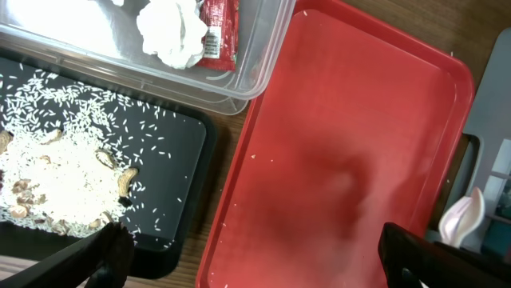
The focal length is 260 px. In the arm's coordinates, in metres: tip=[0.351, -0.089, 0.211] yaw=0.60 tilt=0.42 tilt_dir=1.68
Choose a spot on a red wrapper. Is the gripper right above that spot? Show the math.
Red wrapper: at (219, 14)
Where the gripper would land: (216, 156)
Gap right in the image ≈ 0.002 m
Gap up in the image ≈ 0.155 m
Image right, in the arm's axes = (cos(yaw), sin(yaw)) = (cos(0.60), sin(0.60)) = (0.825, 0.565)
Image up, in the arm's axes = (-sin(yaw), cos(yaw)) = (-0.565, 0.825)
Move = gap right · image right + gap up · image up = 0.002 · (0.825, 0.565) + 0.155 · (-0.565, 0.825) = (-0.086, 0.129) m
New position = tip + move = (0.351, -0.089) + (-0.086, 0.129) = (0.265, 0.040) m
Length of the move = √((-0.086)² + 0.129²) = 0.155 m
Lined up (within 0.02 m)? 0.155 ≥ 0.02, so no
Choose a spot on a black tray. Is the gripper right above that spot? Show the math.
Black tray: at (172, 178)
Where the gripper would land: (216, 156)
Gap right in the image ≈ -0.051 m
Gap up in the image ≈ -0.025 m
Image right, in the arm's axes = (cos(yaw), sin(yaw)) = (cos(0.60), sin(0.60)) = (0.825, 0.565)
Image up, in the arm's axes = (-sin(yaw), cos(yaw)) = (-0.565, 0.825)
Move = gap right · image right + gap up · image up = -0.051 · (0.825, 0.565) + (-0.025) · (-0.565, 0.825) = (-0.028, -0.049) m
New position = tip + move = (0.351, -0.089) + (-0.028, -0.049) = (0.323, -0.138) m
Length of the move = √((-0.028)² + (-0.049)²) = 0.056 m
Lined up (within 0.02 m)? 0.056 ≥ 0.02, so no
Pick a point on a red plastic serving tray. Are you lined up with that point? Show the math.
Red plastic serving tray: at (357, 116)
Where the gripper would land: (216, 156)
Gap right in the image ≈ 0.185 m
Gap up in the image ≈ 0.050 m
Image right, in the arm's axes = (cos(yaw), sin(yaw)) = (cos(0.60), sin(0.60)) = (0.825, 0.565)
Image up, in the arm's axes = (-sin(yaw), cos(yaw)) = (-0.565, 0.825)
Move = gap right · image right + gap up · image up = 0.185 · (0.825, 0.565) + 0.050 · (-0.565, 0.825) = (0.124, 0.146) m
New position = tip + move = (0.351, -0.089) + (0.124, 0.146) = (0.475, 0.057) m
Length of the move = √(0.124² + 0.146²) = 0.192 m
Lined up (within 0.02 m)? 0.192 ≥ 0.02, so no
